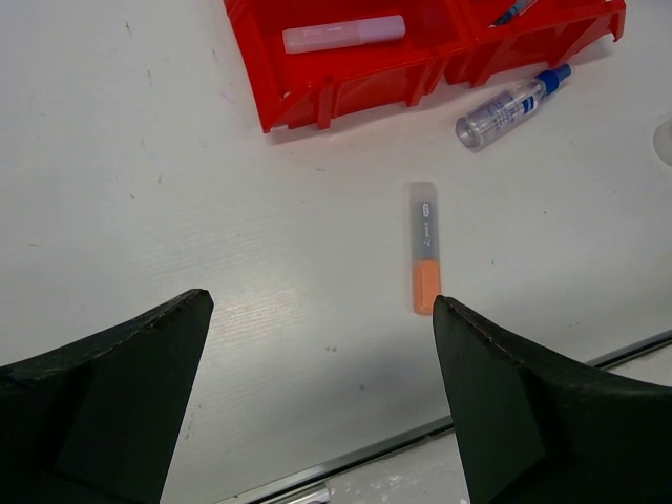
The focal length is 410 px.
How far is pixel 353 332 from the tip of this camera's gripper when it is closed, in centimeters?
20.9

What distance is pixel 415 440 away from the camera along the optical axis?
338 mm

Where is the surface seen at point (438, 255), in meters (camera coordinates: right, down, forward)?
(0.091, 0.000, 0.367)

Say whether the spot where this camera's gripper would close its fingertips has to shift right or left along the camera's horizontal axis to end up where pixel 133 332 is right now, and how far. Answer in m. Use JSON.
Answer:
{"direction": "left", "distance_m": 0.044}

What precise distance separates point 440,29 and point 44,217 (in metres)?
0.38

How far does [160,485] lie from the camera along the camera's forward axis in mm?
112

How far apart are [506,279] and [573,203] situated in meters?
0.10

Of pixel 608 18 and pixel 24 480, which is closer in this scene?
pixel 24 480

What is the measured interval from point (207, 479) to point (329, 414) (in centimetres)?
10.7

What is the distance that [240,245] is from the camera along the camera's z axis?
1.177 ft

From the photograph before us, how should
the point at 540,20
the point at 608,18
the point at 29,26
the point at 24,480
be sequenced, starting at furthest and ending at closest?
the point at 29,26 → the point at 608,18 → the point at 540,20 → the point at 24,480

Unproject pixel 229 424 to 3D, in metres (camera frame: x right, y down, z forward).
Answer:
(-0.086, 0.136, 0.330)

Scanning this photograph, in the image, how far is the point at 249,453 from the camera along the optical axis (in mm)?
327

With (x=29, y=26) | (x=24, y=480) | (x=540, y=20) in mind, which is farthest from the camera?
(x=29, y=26)

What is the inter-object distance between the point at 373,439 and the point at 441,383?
0.240ft

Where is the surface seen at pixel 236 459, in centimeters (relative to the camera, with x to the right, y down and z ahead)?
(-7.9, 16.2, 32.5)

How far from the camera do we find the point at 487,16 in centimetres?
41.8

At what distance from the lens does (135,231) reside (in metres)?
0.35

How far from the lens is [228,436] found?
1.077 ft

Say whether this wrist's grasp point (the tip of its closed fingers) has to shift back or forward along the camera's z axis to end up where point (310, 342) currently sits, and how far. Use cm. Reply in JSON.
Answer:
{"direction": "forward", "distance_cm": 19.8}

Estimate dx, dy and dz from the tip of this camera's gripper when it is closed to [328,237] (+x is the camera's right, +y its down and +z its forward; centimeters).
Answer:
(-0.1, -3.2, 21.6)

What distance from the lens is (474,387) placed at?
104 millimetres

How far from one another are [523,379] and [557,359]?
0.01 meters

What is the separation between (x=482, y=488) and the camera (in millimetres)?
98

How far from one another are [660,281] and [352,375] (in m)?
0.30

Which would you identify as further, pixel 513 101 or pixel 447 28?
pixel 513 101

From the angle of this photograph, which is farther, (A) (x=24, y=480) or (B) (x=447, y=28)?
(B) (x=447, y=28)
